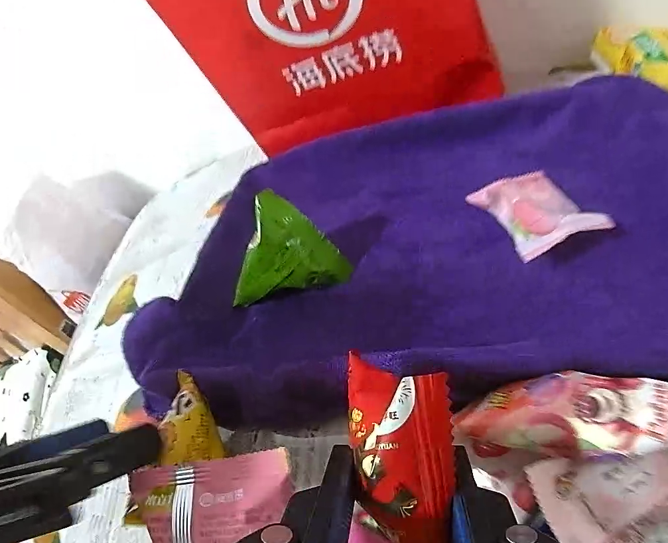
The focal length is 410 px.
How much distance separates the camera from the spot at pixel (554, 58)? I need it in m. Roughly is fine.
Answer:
0.34 meters.
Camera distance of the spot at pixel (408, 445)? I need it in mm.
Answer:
90 millimeters.
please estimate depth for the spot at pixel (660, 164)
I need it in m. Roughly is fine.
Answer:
0.17 meters.
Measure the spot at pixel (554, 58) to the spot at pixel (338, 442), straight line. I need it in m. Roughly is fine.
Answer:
0.41 meters.
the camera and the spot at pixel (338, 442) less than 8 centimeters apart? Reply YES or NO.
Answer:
NO.
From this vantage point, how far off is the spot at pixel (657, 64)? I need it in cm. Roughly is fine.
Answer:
21 centimeters.
